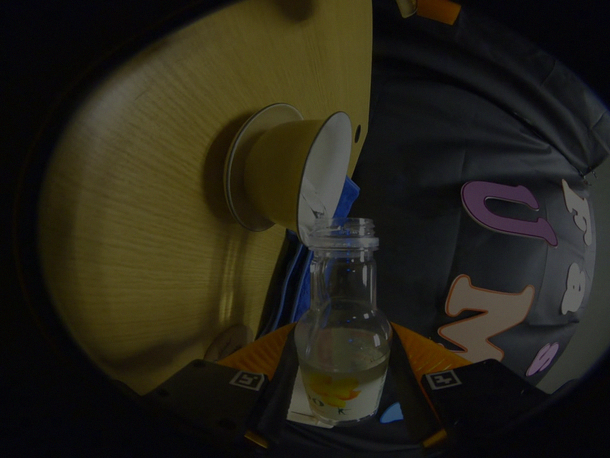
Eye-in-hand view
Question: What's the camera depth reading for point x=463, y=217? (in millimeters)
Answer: About 402 mm.

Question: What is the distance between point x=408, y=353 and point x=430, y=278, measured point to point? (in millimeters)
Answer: ~400 mm

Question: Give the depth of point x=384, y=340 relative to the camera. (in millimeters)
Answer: Close to 91 mm.

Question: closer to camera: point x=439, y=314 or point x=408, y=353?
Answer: point x=408, y=353

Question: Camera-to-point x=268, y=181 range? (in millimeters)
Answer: I'd say 76 mm.

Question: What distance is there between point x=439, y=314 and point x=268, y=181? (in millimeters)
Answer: My estimate is 492 mm.

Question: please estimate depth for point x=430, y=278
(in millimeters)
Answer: The camera is 395 mm from point x=430, y=278.

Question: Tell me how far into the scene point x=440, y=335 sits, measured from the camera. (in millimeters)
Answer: Its depth is about 332 mm.

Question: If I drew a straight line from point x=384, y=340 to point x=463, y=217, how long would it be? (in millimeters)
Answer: My estimate is 490 mm.

